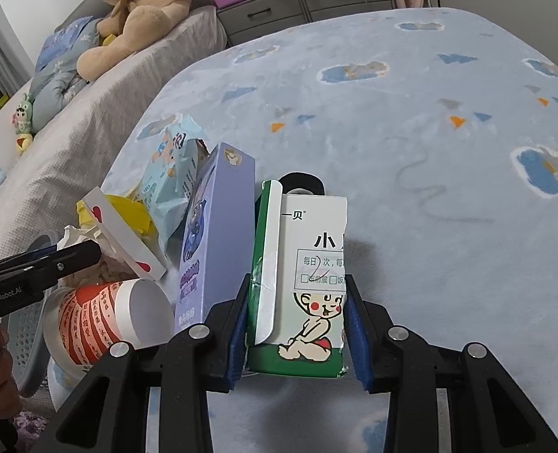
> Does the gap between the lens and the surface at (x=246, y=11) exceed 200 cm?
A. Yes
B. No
B.
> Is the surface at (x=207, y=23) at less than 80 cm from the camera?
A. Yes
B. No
B.
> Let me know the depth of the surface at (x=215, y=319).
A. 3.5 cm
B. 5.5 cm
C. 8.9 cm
C.
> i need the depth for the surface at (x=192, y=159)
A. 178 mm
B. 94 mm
A.
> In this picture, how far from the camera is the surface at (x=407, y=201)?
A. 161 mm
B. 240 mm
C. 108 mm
A.
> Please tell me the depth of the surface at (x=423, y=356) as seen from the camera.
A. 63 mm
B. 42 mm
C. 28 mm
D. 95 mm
A.
